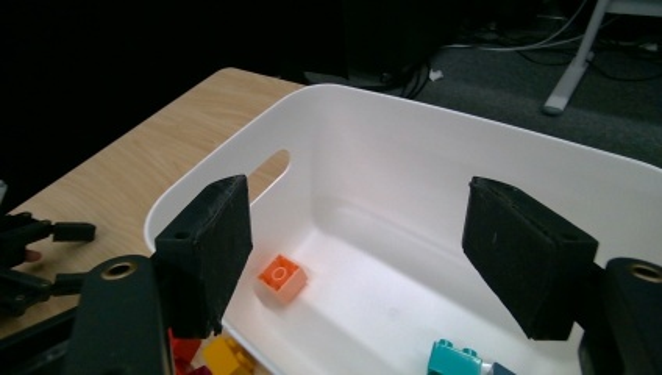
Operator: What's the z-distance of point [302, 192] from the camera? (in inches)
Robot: Approximately 13.0 in.
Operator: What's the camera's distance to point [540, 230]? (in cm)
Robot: Approximately 7.1 cm.
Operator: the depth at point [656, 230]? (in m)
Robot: Approximately 0.176 m.
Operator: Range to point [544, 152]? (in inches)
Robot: Approximately 7.8 in.
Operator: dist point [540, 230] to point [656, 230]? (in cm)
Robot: Approximately 16.4 cm.
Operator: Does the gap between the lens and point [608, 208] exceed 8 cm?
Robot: Yes.
